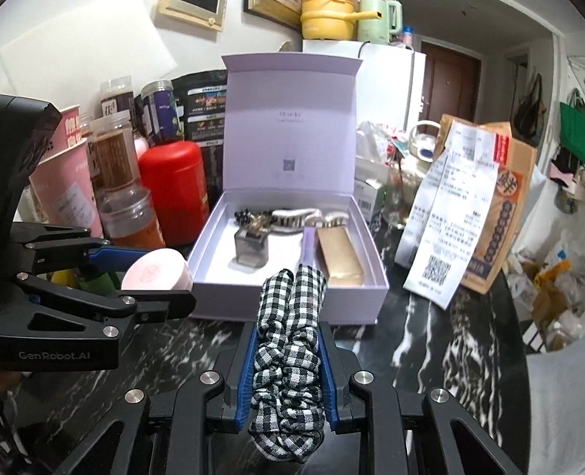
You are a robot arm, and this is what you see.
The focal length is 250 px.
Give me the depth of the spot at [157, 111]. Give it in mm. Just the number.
338
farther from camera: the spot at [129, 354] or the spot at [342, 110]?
spot at [342, 110]
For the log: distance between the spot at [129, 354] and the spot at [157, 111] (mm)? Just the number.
362
